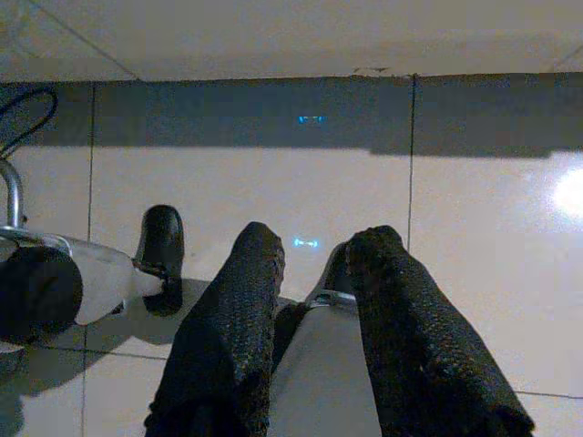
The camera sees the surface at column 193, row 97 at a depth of 635 mm.
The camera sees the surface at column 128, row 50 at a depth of 481 mm.
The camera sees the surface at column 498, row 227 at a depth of 568 mm.
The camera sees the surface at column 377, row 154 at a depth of 593 mm.
